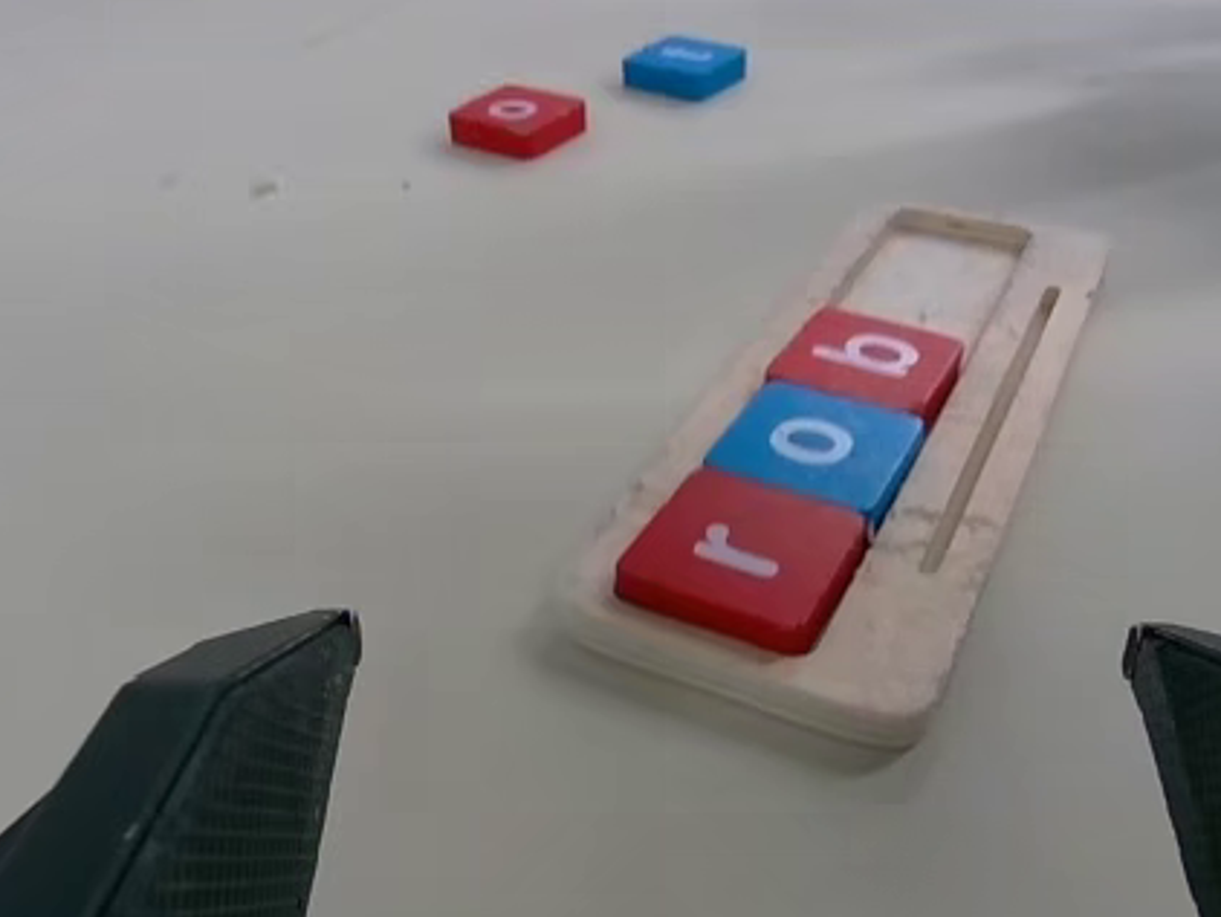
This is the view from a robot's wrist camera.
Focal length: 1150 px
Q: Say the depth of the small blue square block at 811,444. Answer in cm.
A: ~20.3 cm
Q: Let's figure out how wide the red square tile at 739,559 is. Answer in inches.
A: ~1.3 in
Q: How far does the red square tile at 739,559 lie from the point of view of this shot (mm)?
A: ~179 mm
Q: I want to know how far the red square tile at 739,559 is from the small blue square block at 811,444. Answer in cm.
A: ~3.5 cm
